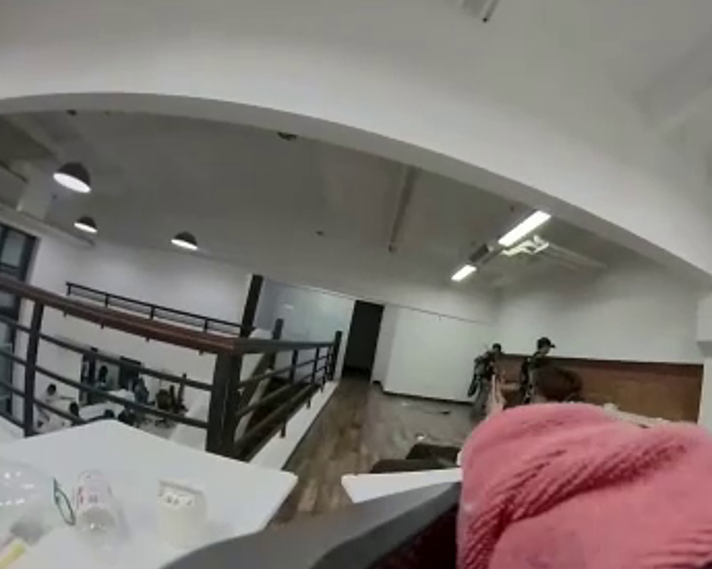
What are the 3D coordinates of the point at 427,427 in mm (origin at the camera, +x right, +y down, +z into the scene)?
(877, 1956, 3927)

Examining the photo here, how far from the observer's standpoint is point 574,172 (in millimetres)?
1504

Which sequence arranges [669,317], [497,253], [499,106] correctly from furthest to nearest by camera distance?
[497,253] > [669,317] > [499,106]

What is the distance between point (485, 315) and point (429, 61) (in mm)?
4744

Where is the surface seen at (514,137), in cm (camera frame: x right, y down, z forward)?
(82.3, -87.0, 154.3)

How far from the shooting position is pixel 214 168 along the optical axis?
494.1 centimetres

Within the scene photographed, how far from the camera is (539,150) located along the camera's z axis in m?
1.53

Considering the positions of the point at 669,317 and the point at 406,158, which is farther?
the point at 669,317

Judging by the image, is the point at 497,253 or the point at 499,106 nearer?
the point at 499,106

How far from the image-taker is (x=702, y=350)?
1.53m

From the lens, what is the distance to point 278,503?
575 mm

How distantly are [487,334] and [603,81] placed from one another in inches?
182.18

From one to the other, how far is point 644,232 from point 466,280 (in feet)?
13.94

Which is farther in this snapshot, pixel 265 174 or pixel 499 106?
pixel 265 174

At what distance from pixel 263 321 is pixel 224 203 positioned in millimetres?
2284

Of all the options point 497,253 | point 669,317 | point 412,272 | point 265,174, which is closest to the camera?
point 669,317

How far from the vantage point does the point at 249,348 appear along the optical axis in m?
1.63

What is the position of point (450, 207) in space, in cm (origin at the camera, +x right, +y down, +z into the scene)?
(130.8, -115.1, 439.8)

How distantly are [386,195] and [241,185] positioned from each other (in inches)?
96.80

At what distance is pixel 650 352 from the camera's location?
7.458ft

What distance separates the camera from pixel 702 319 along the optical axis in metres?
1.53

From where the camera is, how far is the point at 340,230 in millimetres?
5964

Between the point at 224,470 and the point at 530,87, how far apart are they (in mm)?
2342
